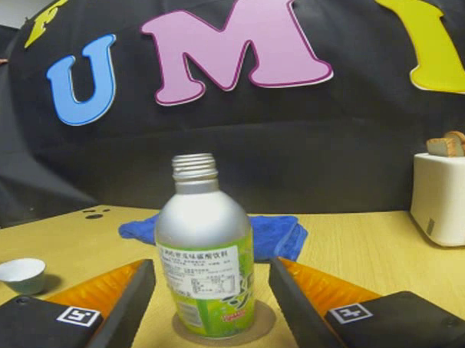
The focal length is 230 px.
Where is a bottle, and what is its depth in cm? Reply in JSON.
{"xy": [204, 253], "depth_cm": 14.4}
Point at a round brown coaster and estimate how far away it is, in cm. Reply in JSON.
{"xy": [256, 326], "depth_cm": 18.6}
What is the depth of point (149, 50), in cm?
42.4
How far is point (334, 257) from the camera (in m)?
0.287
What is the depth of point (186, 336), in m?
0.182
